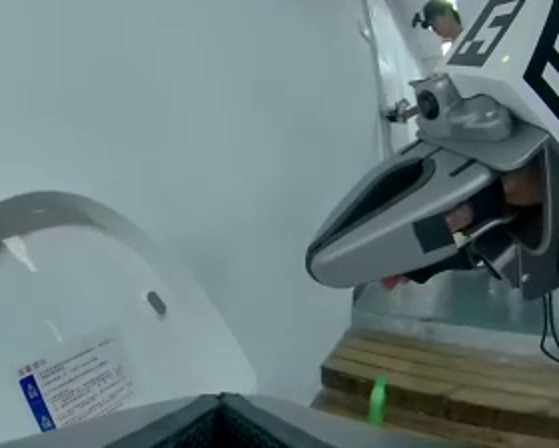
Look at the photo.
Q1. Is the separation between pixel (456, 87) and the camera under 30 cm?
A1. yes

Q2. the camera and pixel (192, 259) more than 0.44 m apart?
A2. yes

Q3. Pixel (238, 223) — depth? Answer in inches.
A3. 28.1 in

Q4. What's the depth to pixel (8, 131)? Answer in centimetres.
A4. 29.2 cm

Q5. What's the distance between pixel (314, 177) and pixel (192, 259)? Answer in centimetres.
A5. 63.1 cm

